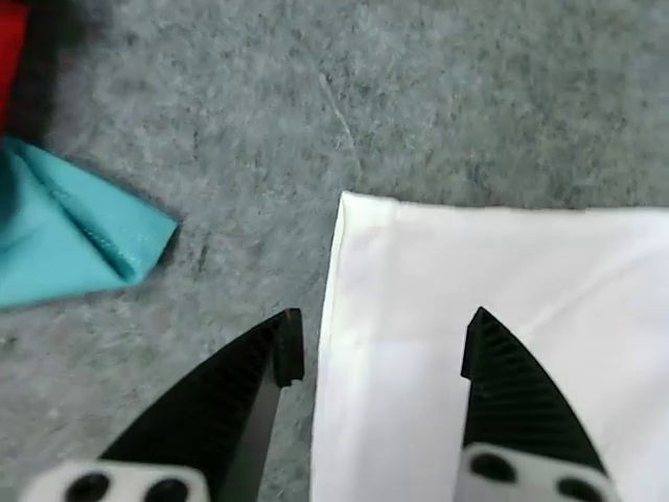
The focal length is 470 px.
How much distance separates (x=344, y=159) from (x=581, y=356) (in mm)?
120

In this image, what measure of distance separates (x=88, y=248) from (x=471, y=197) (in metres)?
0.13

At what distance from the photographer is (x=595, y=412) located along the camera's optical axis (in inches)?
7.57

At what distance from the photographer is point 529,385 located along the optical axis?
0.10 meters

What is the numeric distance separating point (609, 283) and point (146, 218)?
168 millimetres

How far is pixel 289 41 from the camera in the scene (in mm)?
153

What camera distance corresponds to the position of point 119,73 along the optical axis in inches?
5.88

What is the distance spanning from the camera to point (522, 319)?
0.592ft

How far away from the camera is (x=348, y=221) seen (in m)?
0.17

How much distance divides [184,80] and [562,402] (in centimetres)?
13.6

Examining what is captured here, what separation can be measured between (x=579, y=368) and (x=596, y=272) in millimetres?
39

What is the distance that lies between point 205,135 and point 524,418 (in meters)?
0.12

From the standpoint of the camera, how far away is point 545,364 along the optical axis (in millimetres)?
185

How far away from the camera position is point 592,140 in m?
0.17

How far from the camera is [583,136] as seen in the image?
0.17 metres

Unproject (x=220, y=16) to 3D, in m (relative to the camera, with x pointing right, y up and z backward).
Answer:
(-0.032, 0.071, -0.149)

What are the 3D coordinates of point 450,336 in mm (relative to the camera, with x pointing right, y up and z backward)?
(48, -34, -179)

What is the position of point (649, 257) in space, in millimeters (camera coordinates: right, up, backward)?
(123, -5, -179)
